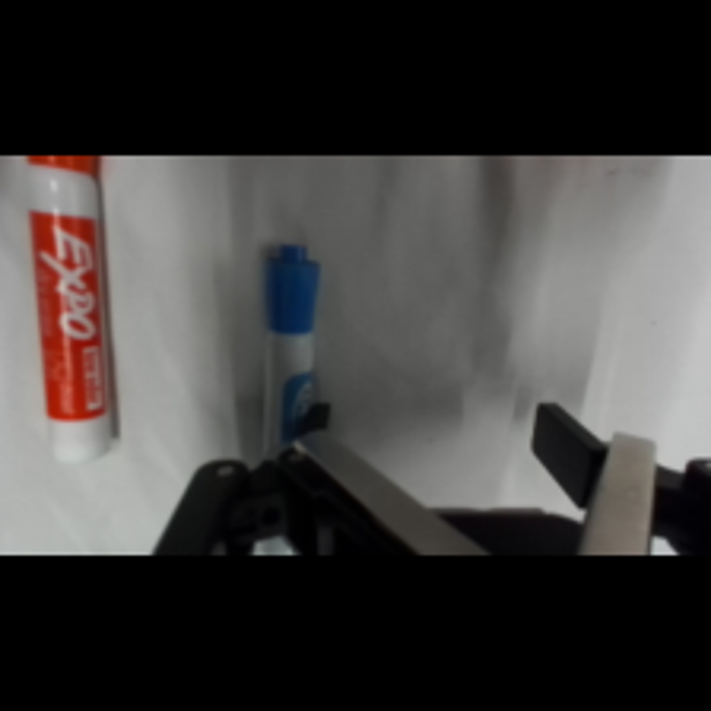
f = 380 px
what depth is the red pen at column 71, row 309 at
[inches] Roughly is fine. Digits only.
5
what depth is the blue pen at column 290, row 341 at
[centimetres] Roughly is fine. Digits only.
14
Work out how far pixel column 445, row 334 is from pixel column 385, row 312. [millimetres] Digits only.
27
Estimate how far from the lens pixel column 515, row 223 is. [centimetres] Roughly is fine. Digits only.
14
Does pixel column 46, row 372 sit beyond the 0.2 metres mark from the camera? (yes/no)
No
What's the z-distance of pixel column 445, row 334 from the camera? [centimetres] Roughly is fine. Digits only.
15
